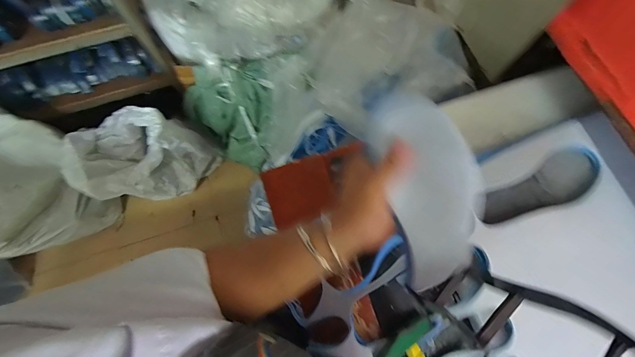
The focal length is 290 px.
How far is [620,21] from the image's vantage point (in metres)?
0.397

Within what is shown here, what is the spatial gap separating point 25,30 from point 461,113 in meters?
1.169

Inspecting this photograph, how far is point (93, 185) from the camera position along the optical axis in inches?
44.67

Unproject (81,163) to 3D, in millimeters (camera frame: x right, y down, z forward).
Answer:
(-872, -56, 1078)

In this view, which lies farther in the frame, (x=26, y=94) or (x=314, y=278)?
(x=26, y=94)

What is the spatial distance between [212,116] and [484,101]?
101.6cm

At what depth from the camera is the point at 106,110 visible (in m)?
1.186

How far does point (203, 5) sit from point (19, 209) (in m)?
0.944

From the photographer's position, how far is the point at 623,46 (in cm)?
40.3

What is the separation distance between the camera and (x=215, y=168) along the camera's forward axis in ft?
4.905

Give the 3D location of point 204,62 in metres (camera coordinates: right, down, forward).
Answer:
(-0.394, -0.404, 1.017)

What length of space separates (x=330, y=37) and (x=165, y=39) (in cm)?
65.4

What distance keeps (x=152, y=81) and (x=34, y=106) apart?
1.352 feet

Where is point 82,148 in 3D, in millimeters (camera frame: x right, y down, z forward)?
(-906, -116, 1122)

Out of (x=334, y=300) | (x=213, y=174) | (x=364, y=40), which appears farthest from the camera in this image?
(x=213, y=174)

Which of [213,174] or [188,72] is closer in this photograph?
[188,72]

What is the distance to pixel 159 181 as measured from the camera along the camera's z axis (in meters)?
1.357

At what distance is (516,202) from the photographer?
450 mm

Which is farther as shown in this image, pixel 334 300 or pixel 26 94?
pixel 26 94

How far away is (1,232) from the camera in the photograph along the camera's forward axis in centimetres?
100.5

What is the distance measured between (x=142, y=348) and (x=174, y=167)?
131.3cm

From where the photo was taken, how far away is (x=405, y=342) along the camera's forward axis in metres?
0.408

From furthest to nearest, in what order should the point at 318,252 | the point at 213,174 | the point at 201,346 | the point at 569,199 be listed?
the point at 213,174
the point at 569,199
the point at 318,252
the point at 201,346
